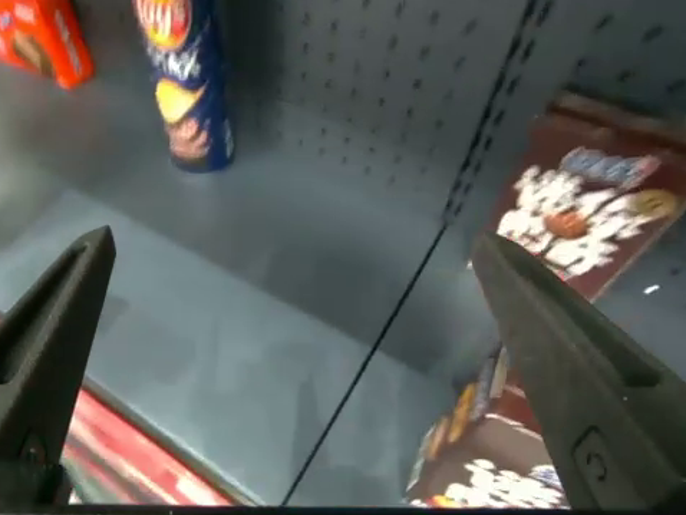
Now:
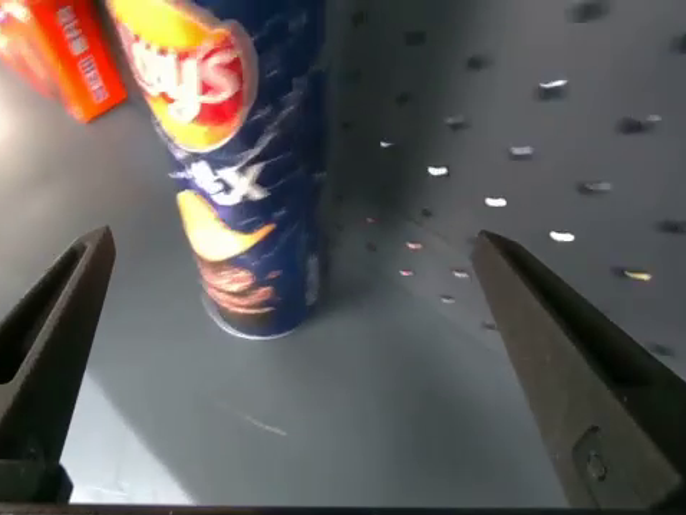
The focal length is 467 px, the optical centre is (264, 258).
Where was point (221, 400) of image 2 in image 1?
[189, 208]
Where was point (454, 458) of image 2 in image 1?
[312, 209]
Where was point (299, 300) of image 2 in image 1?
[222, 151]
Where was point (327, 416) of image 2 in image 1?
[247, 204]
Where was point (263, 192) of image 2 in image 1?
[199, 67]
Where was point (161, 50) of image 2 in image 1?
[153, 3]
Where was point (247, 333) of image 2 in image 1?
[194, 171]
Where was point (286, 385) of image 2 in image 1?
[224, 196]
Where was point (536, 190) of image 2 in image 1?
[317, 60]
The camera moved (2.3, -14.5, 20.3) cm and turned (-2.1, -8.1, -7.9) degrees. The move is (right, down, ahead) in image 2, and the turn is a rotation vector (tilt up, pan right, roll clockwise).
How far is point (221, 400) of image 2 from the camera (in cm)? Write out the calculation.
In image 1: (189, 208)
Lens distortion: small
Without the rotation = (189, 208) rotated by (2.1, 8.1, 7.9) degrees = (264, 186)
Parallax in y = 186 - 400 = -214 px
Pixels from centre = 186 - 258 = -72 px
Depth = (focal length · move down - pixels from centre · move ahead) / parallax = (467 · (-14.5) - (-72) · 20.3) / (-214) = (-6771.5 - (-1461.6)) / (-214) = -5309.9 / (-214) = 24.8 cm
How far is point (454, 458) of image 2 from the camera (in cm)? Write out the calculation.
In image 1: (312, 209)
Lens distortion: small
Without the rotation = (312, 209) rotated by (2.1, 8.1, 7.9) degrees = (388, 202)
Parallax in y = 202 - 458 = -256 px
Pixels from centre = 202 - 258 = -56 px
Depth = (focal length · move down - pixels from centre · move ahead) / parallax = (467 · (-14.5) - (-56) · 20.3) / (-256) = (-6771.5 - (-1136.8)) / (-256) = -5634.7 / (-256) = 22.0 cm
